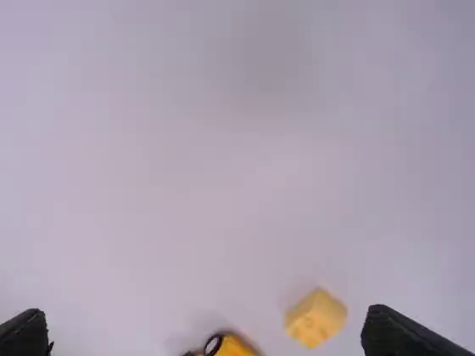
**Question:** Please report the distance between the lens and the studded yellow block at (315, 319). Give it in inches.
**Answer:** 11.2

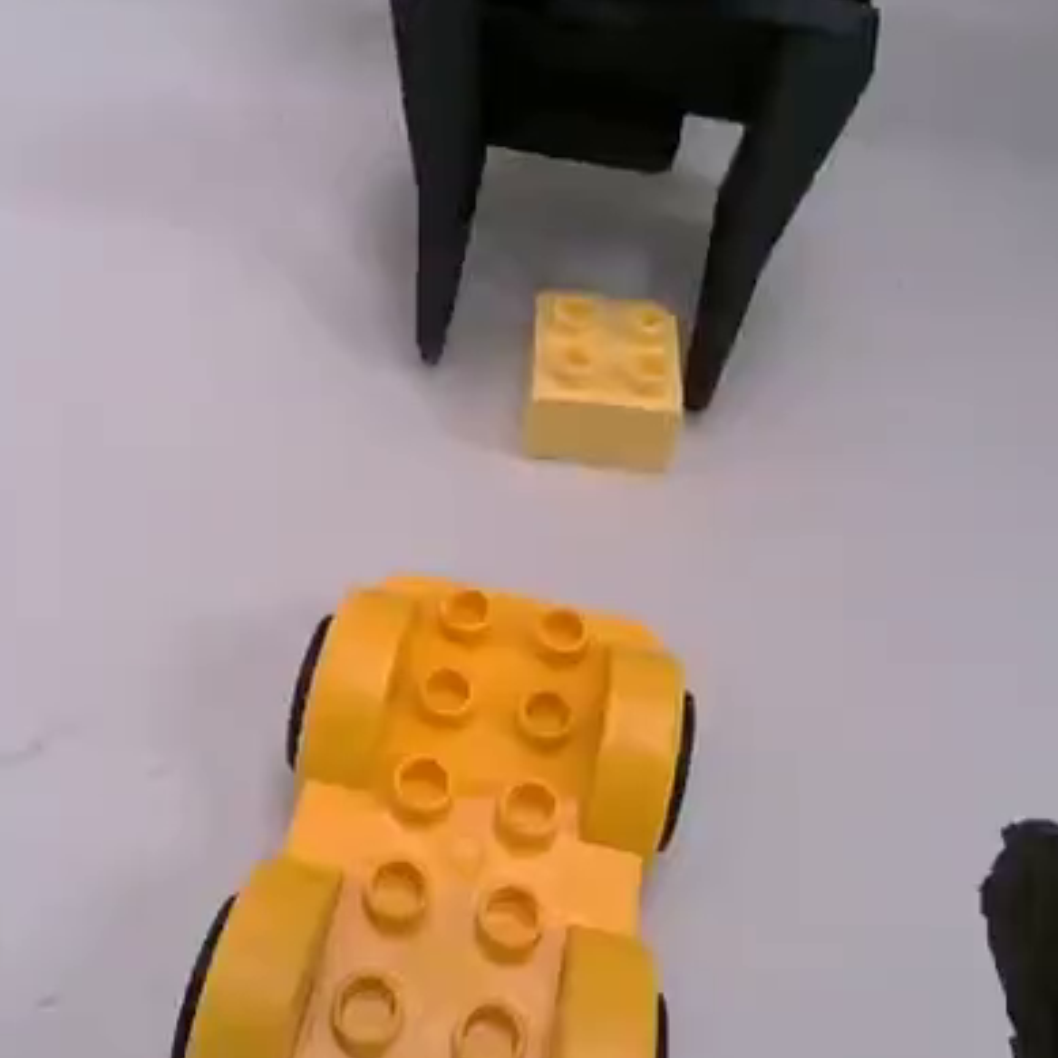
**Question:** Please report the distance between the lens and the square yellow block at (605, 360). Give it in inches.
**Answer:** 9.0

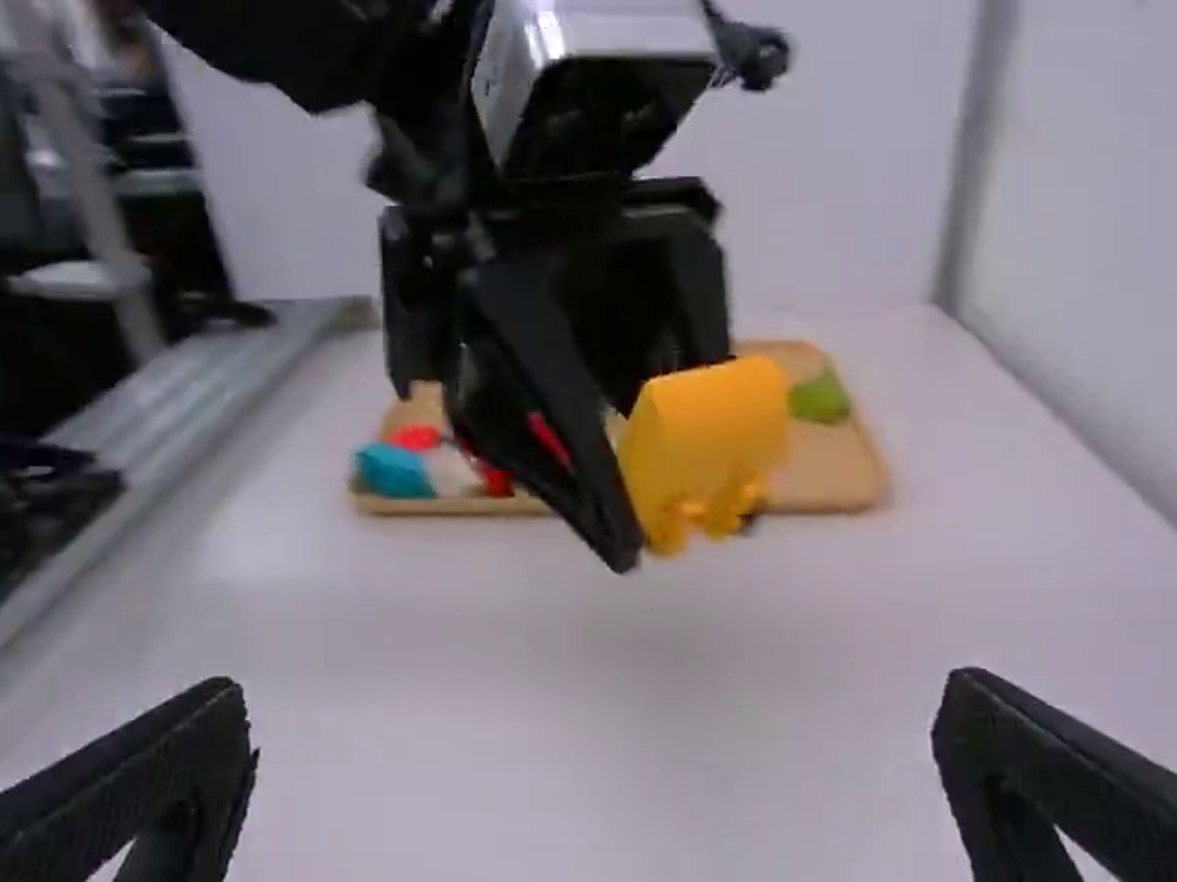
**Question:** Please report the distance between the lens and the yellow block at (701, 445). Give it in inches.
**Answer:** 5.9

